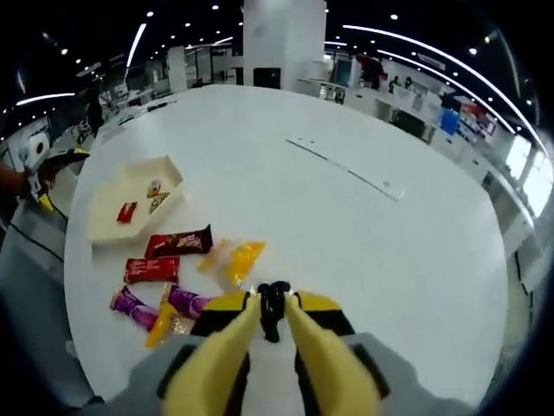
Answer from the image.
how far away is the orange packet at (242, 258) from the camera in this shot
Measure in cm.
The depth is 19.7 centimeters.

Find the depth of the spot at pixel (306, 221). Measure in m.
Looks like 0.245 meters.

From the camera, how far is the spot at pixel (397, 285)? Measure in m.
The depth is 0.175 meters.

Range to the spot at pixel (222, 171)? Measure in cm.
Estimated at 32.5 centimeters.

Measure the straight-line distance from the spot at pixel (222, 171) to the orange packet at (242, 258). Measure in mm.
I'd say 191 millimeters.

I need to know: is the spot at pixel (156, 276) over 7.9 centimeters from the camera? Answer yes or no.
yes

